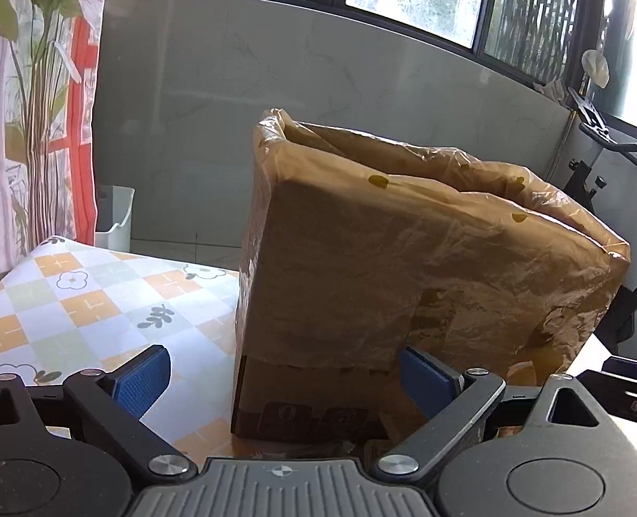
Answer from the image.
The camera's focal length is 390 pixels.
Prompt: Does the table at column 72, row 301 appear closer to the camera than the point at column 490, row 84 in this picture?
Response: yes

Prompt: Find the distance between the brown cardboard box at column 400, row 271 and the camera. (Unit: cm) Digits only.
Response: 21.8

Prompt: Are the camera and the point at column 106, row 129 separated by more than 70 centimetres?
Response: yes

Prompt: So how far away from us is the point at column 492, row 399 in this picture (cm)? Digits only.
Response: 8.4

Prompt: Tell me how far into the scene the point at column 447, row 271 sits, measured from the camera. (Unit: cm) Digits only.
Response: 22.1

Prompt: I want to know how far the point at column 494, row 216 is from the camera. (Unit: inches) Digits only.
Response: 8.2

